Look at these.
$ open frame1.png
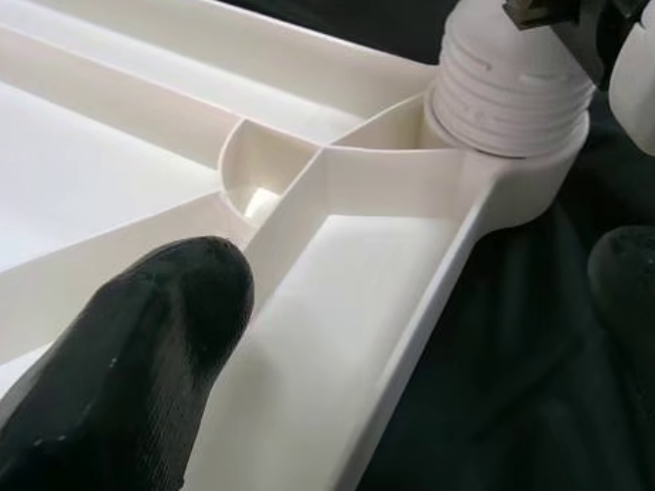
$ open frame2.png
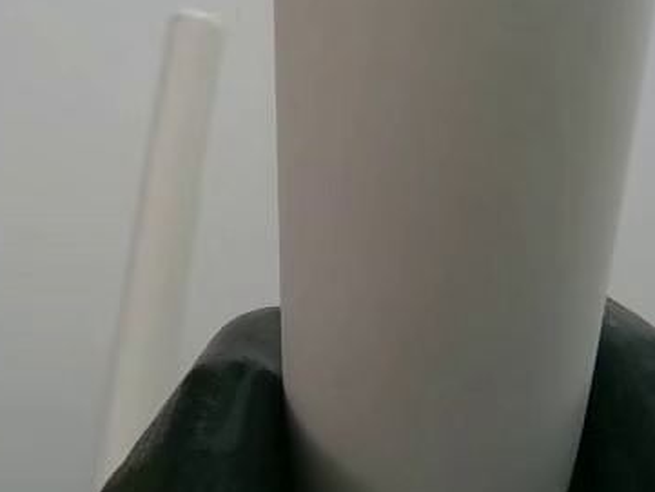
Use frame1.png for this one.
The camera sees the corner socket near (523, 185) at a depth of 193 mm.
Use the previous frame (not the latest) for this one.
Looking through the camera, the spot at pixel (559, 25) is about 118 mm away.
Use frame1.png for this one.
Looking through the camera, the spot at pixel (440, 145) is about 193 mm away.
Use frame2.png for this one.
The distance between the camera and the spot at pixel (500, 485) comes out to 65 mm.
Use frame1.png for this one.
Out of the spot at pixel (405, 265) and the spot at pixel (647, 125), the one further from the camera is the spot at pixel (405, 265).
